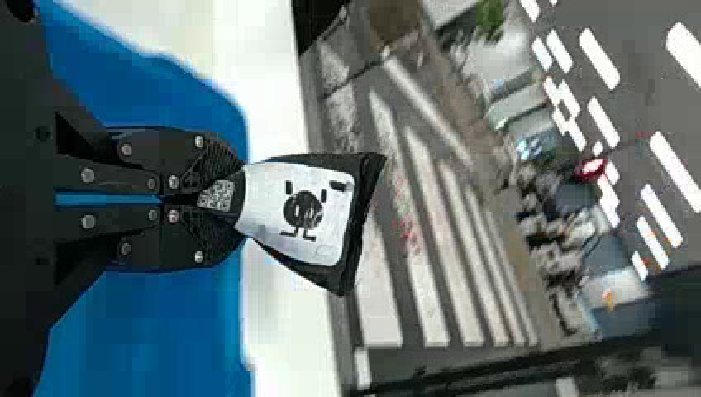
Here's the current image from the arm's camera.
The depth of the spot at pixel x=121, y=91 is 9.9 in.
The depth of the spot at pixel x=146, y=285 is 9.8 in.
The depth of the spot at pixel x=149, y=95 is 10.2 in.
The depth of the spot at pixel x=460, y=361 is 103.6 in.
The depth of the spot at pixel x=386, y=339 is 76.0 in.
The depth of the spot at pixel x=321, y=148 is 85.7 in.
